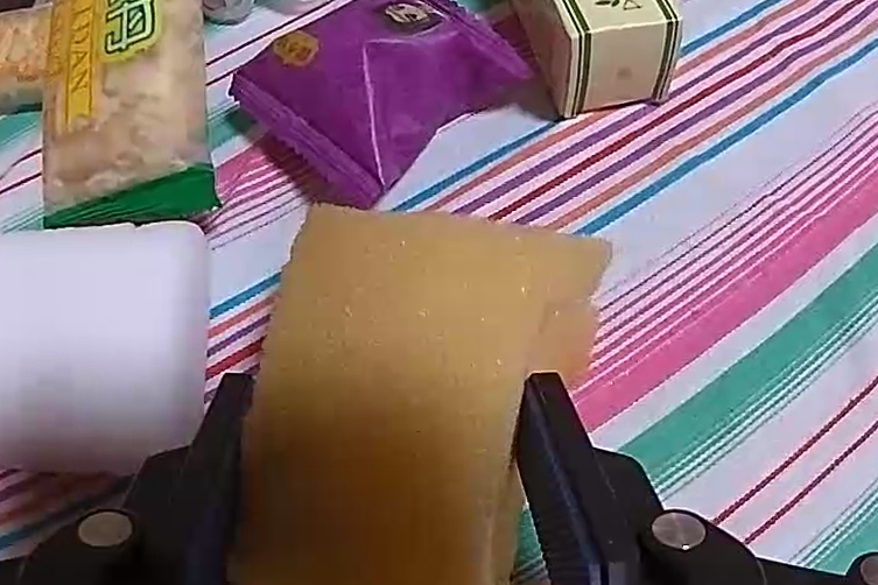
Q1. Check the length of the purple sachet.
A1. 0.056 m.

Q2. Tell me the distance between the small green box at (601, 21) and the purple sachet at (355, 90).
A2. 0.060 m.

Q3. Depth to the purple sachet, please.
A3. 0.164 m.

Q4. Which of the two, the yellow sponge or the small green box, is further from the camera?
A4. The small green box.

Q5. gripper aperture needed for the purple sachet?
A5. 0.040 m.

